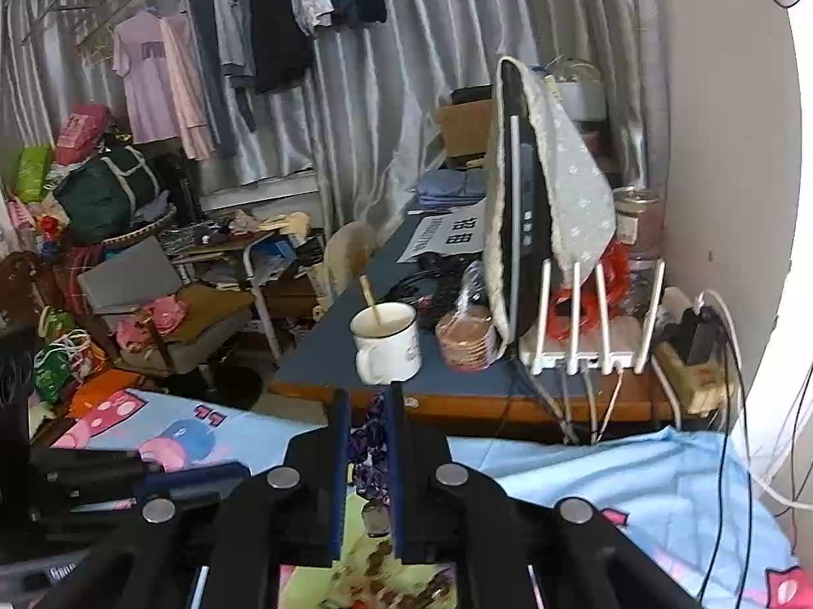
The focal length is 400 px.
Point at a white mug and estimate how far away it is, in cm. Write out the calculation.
Location: (387, 342)
Opposite edges: (356, 346), (418, 340)
Size in pixels = √((418 − 356)² + (346 − 340)²) = 62 px
True size ≈ 8.5 cm
Depth = focal length × true size ÷ size in pixels = 400 × 8.5 ÷ 62 = 54.8 cm
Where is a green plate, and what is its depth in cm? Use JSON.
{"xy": [303, 602], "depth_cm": 29.2}
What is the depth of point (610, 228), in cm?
48.4
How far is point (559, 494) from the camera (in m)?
0.37
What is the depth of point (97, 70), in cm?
201.6
